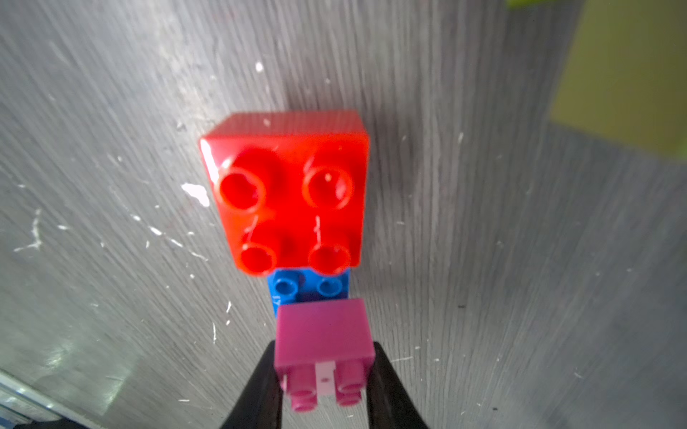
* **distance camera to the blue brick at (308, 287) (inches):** 3.5
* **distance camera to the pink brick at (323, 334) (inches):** 3.1
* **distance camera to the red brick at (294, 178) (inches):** 2.3
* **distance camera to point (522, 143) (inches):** 3.3
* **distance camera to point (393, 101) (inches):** 3.0
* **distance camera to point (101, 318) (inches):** 5.2
